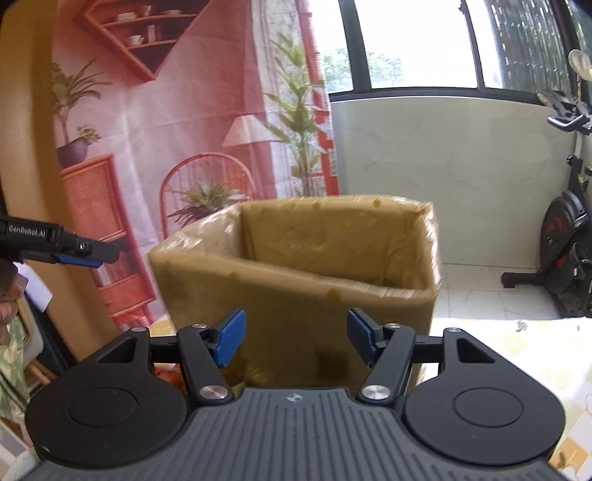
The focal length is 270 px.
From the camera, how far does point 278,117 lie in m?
1.137

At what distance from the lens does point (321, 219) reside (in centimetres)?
38.9

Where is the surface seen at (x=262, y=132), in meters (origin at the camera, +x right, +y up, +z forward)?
(-0.133, 0.479, 1.107)

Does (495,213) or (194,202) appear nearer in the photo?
(194,202)

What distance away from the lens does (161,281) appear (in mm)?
286

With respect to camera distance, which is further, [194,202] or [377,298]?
[194,202]

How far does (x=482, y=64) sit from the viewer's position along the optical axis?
1.067 meters

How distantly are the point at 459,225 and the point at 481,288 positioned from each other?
15.50 inches

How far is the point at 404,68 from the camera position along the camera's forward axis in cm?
131.1

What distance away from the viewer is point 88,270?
0.811 m

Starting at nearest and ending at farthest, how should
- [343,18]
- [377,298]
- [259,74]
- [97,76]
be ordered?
[377,298], [97,76], [259,74], [343,18]

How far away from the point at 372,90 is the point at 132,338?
5.759 feet

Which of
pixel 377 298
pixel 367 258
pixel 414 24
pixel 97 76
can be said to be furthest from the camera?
pixel 414 24

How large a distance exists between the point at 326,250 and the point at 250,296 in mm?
196

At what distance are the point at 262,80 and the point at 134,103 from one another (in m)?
0.554

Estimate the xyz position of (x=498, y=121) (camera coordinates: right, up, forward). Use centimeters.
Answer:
(110.3, 65.8, 106.7)

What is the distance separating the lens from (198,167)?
981 millimetres

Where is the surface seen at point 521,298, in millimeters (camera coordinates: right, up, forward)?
(1196, -281, 1055)

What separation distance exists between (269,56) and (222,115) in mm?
380

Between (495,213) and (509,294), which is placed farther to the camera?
(495,213)

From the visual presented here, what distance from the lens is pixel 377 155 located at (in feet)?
4.819

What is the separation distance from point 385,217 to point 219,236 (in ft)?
0.768

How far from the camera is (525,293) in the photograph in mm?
1069
